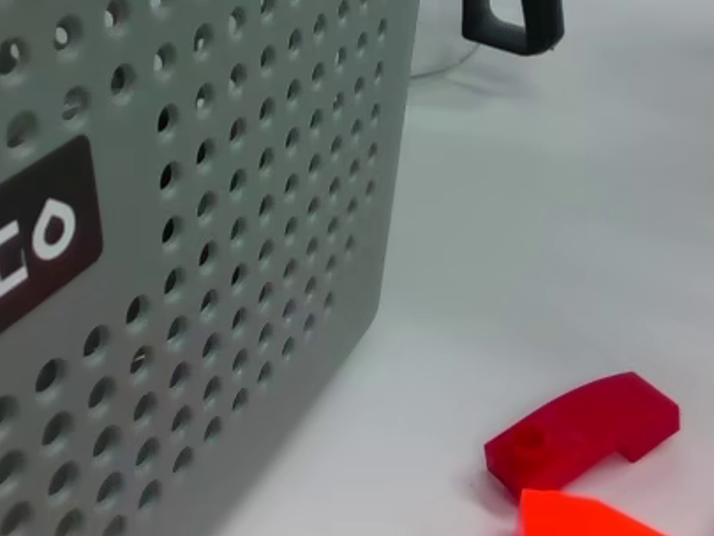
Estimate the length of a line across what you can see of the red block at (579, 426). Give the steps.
Actual span ≈ 1.8 cm
Edge pixels: (567, 393), (593, 464)
Span in pixels = √((593 - 567)² + (464 - 393)²) = 76 px
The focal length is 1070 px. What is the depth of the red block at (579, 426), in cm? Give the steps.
Depth = focal length × actual span / span in pixels = 1070 × 1.8 / 76 = 25.3 cm
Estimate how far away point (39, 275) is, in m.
0.15
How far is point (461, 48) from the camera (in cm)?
47.6
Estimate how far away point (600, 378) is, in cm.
29.1
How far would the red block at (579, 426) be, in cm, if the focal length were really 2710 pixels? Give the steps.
Depth = focal length × actual span / span in pixels = 2710 × 1.8 / 76 = 64.2 cm
